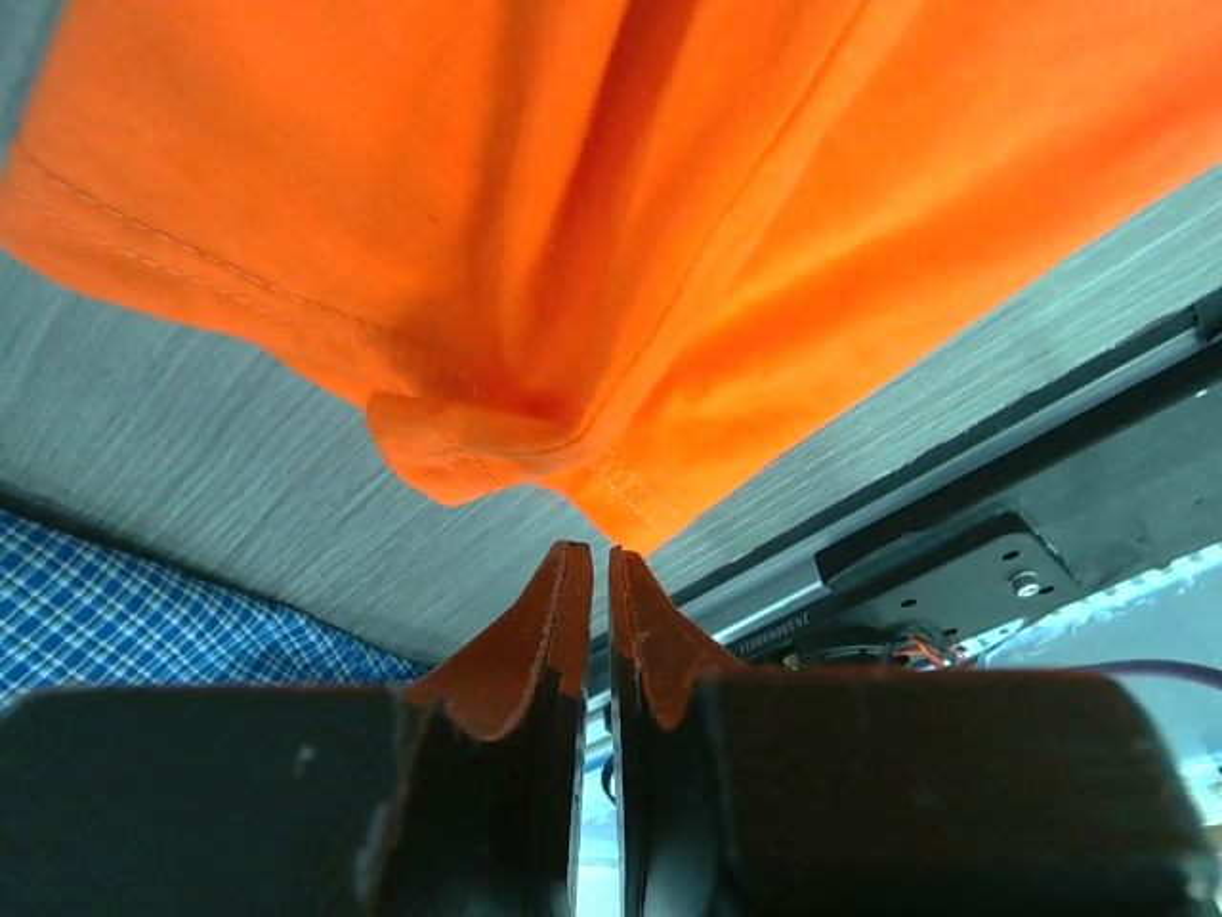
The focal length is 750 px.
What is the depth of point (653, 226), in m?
0.11
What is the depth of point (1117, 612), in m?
0.33
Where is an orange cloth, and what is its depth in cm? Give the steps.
Pixel: (499, 253)
Opposite edges: (50, 275), (1037, 275)
Apparent span = 1037 - 50 = 987 px
True span ≈ 19.1 cm
Distance from the camera = focal length × true span / apparent span = 750 × 19.1 / 987 = 14.5 cm
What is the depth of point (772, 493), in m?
0.24
